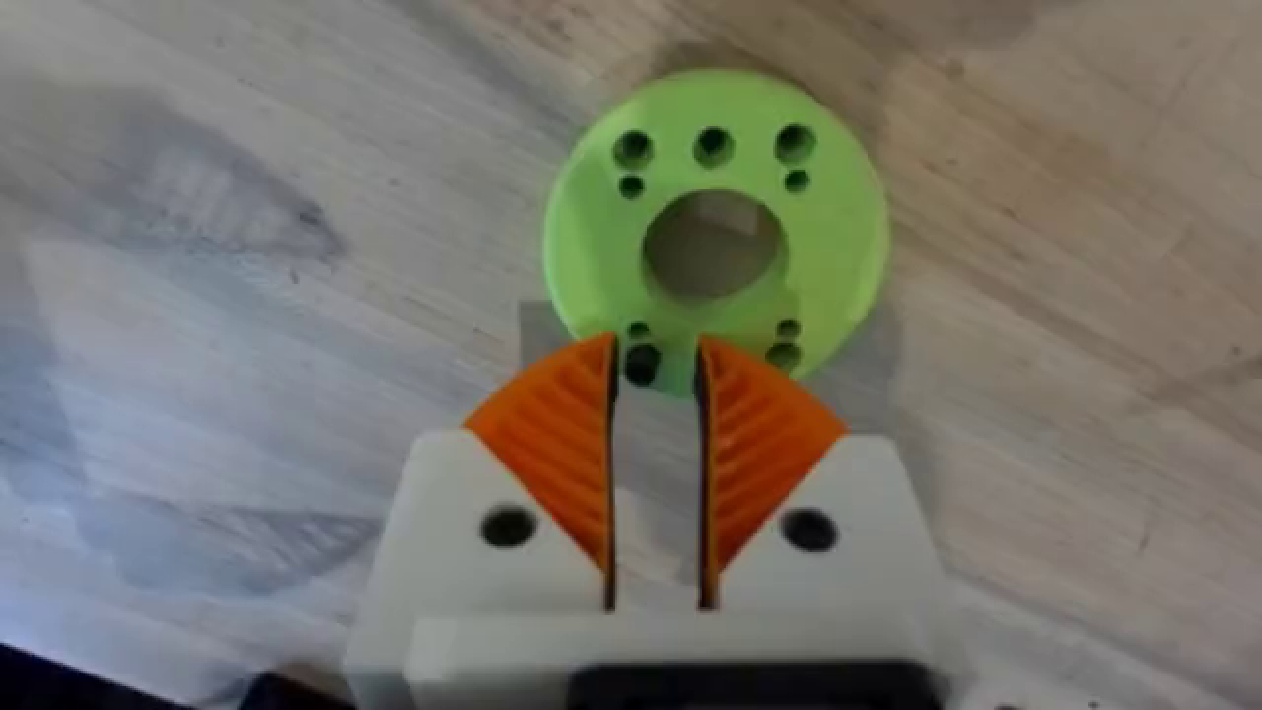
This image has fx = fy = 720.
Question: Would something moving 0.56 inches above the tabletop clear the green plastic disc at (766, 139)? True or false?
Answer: False.

